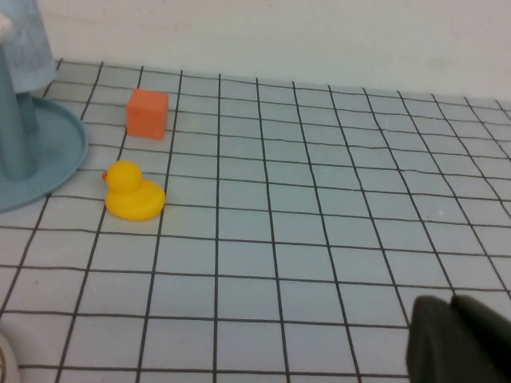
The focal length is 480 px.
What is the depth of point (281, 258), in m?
0.371
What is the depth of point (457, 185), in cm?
47.8
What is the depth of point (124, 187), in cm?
36.3
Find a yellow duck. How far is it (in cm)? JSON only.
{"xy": [136, 199], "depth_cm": 36.9}
